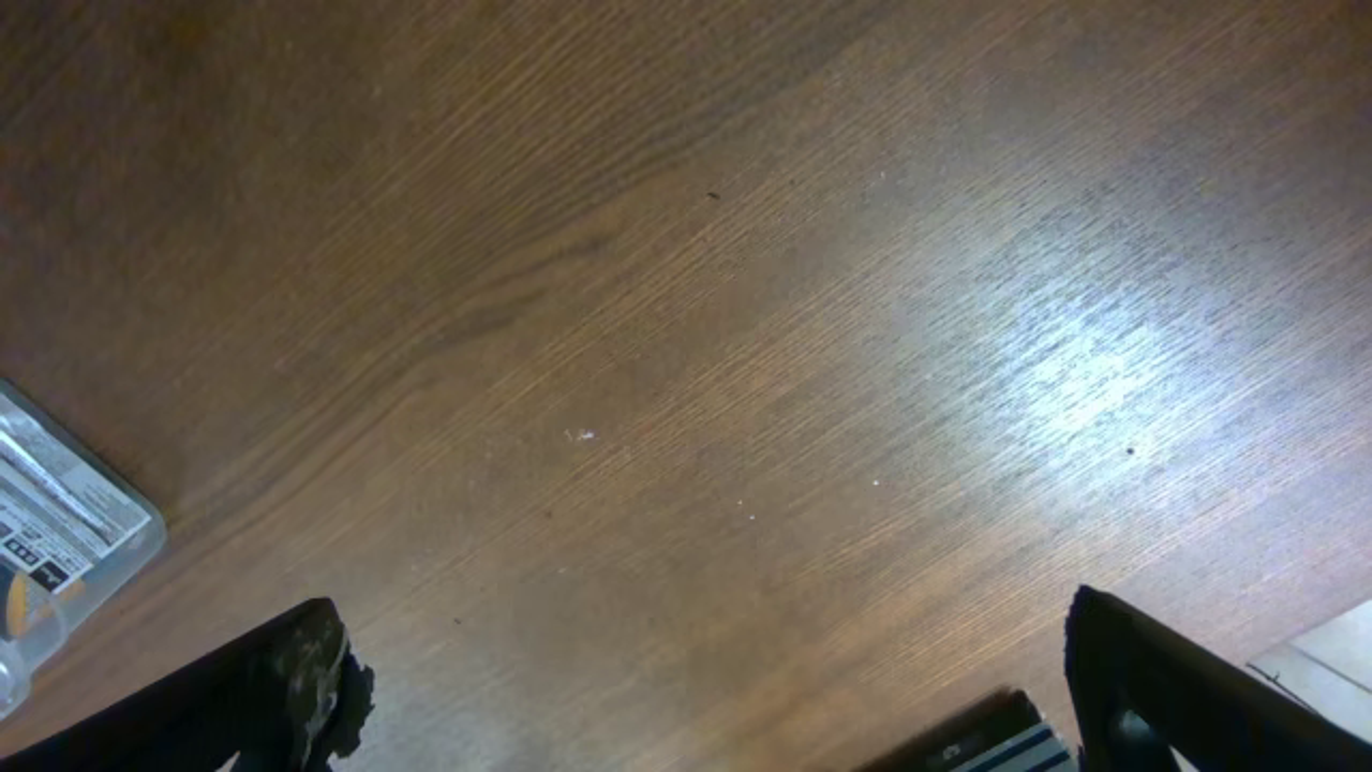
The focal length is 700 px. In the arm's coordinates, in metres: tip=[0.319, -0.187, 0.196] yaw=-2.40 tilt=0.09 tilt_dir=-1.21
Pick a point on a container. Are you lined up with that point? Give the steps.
Container: pixel (82, 528)
Going straight down, the gripper lands at: (665, 301)
Error right in the picture ≈ -0.238 m
Error up in the picture ≈ -0.085 m
Picture right, in the arm's axes = (cos(yaw), sin(yaw)) = (cos(-2.40), sin(-2.40)) = (-0.737, -0.675)
Picture up, in the arm's axes = (-sin(yaw), cos(yaw)) = (0.675, -0.737)
Move = error right × picture right + error up × picture up = -0.238 × (-0.737, -0.675) + (-0.085) × (0.675, -0.737) = (0.118, 0.223) m
Goal = tip + move = (0.319, -0.187) + (0.118, 0.223) = (0.437, 0.036) m
Length of the move = √(0.118² + 0.223²) = 0.252 m
Lined up (within 0.02 m)? 0.252 ≥ 0.02, so no
